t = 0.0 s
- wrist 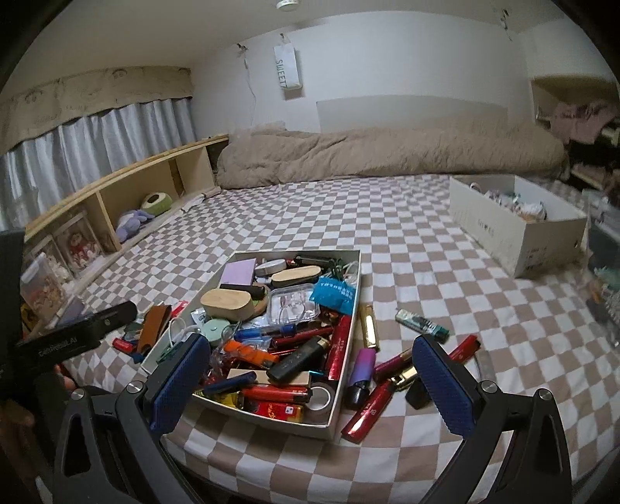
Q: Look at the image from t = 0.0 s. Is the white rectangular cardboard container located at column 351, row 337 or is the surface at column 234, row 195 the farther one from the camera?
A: surface at column 234, row 195
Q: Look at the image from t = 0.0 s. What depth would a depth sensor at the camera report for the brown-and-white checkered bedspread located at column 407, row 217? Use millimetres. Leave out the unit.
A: 609
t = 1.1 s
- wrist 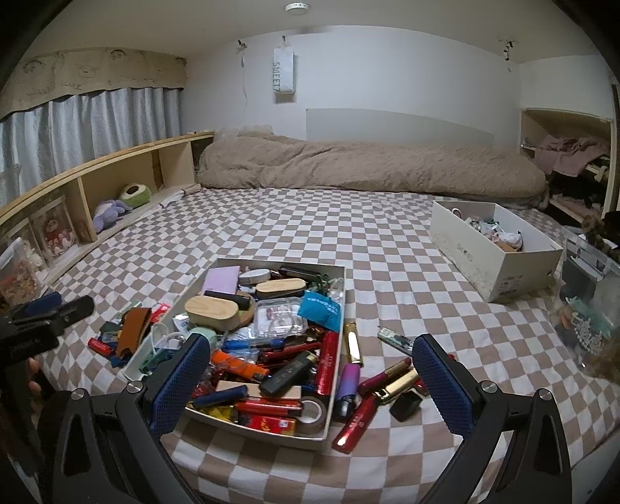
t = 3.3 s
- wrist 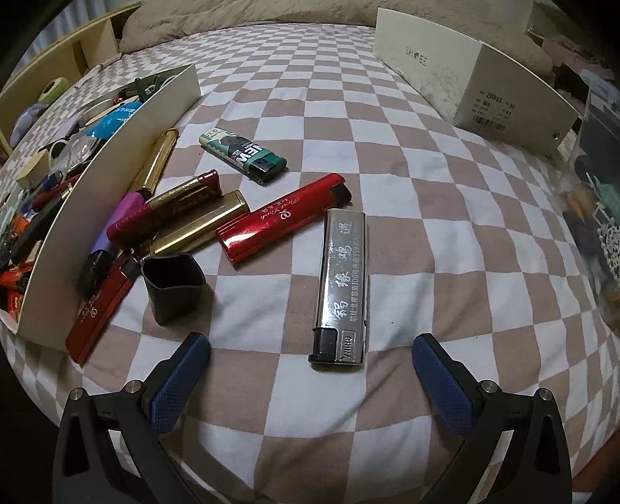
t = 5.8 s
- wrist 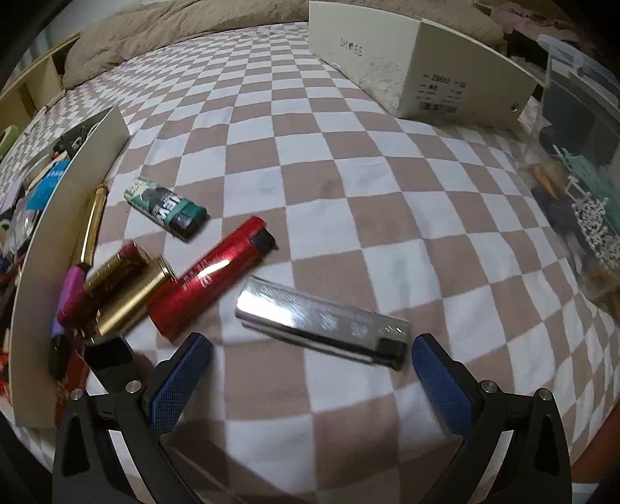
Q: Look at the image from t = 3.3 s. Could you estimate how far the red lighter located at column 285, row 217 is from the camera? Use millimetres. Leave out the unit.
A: 123
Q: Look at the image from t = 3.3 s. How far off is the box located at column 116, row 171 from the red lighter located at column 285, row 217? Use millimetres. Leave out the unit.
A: 144
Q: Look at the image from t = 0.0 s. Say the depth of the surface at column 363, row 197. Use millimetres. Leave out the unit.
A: 781
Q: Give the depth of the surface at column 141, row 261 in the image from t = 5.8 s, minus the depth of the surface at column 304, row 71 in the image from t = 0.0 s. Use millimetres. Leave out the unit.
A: -918
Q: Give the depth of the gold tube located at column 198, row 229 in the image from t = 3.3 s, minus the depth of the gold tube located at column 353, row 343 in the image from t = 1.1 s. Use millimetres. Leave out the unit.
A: -209
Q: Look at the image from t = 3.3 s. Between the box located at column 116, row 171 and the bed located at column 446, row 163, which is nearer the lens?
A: box
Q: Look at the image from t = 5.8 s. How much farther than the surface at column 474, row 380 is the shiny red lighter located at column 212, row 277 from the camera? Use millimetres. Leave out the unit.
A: 47
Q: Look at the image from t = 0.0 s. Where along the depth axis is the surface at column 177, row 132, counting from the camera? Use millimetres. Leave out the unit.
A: 1166
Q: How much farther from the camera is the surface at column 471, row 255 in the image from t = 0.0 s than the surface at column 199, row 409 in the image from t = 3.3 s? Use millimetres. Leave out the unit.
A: 337
